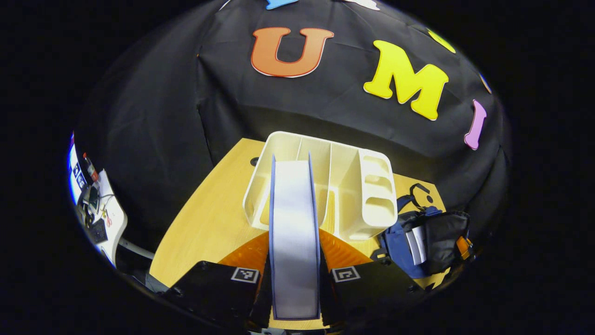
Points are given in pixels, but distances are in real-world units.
The Euclidean distance from the point at <307, 93> to the point at <393, 216> measures 20.0 in.
Between the point at <250, 94> and the point at <340, 232>, the one that lies farther from the camera is the point at <250, 94>.
From the viewpoint of this photo, the point at <281, 156> is 16.7 in away.
The depth of the point at <299, 157> is 16.4 in.
From the viewpoint of this photo, the point at <393, 216> is 10.4 in away.
The Euclidean distance from the point at <340, 232> to the point at <250, 94> measures 24.7 in.
Between the point at <299, 157> and the point at <281, 156>, the distance is 2.1 in.
The point at <289, 62> has a depth from the camera of 15.5 in.
